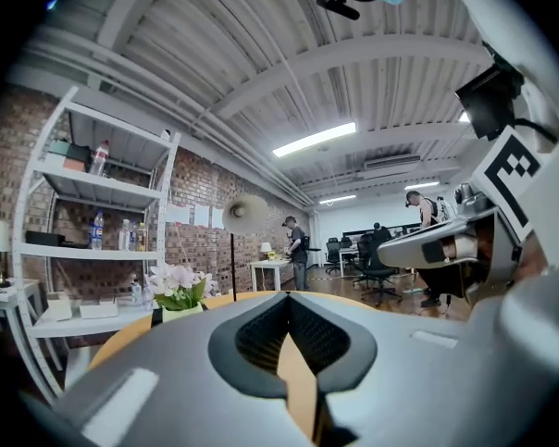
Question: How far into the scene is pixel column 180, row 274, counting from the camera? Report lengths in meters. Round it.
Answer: 0.30 m.

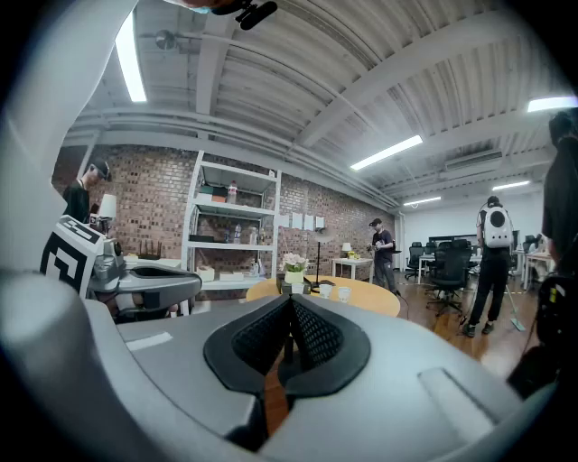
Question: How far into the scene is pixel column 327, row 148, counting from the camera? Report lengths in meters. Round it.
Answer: 2.43 m.

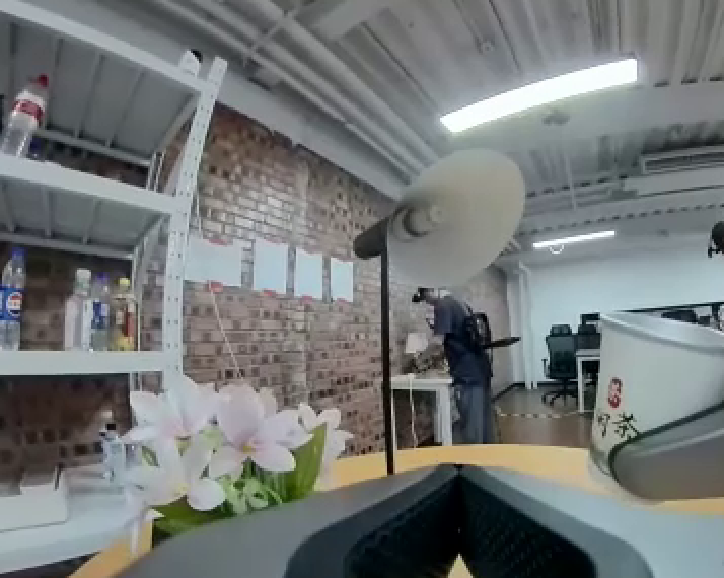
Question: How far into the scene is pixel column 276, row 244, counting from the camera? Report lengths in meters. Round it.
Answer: 1.80 m.

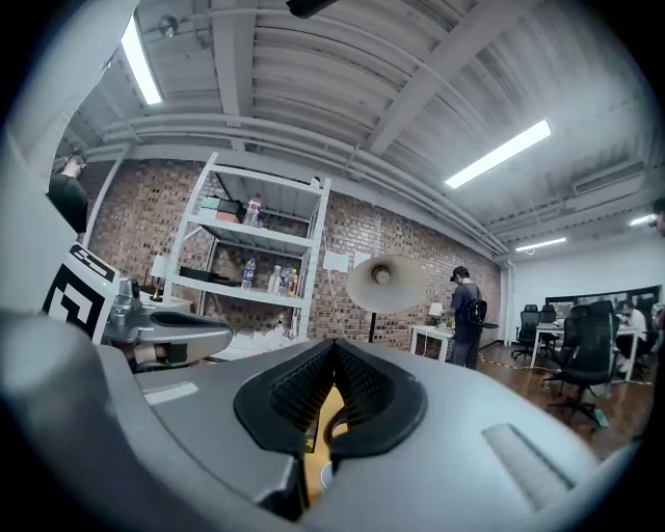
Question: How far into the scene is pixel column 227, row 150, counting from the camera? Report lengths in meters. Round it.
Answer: 1.50 m.

